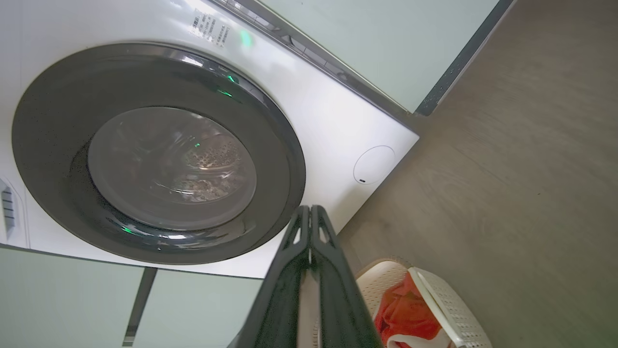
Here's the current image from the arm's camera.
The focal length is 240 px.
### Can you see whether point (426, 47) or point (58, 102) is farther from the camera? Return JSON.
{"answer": "point (426, 47)"}

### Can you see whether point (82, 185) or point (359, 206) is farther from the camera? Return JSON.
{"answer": "point (359, 206)"}

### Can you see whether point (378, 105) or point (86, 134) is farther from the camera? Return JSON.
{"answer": "point (378, 105)"}

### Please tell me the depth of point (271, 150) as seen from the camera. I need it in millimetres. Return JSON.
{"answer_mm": 443}

